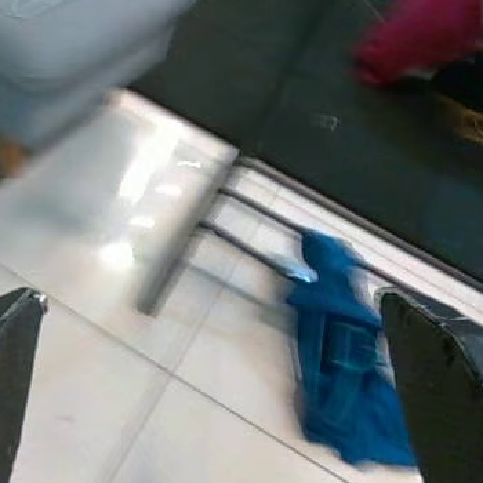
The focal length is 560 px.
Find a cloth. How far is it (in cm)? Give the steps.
Pixel: (351, 409)
Opposite edges: (305, 233), (362, 461)
Span in pixels = sqrt((362 - 305)^2 + (461 - 233)^2) = 235 px
Actual span ≈ 40.3 cm
Depth = focal length * actual span / span in pixels = 560 * 40.3 / 235 = 96.0 cm
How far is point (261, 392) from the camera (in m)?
0.946
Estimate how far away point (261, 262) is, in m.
1.031
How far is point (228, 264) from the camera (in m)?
1.101
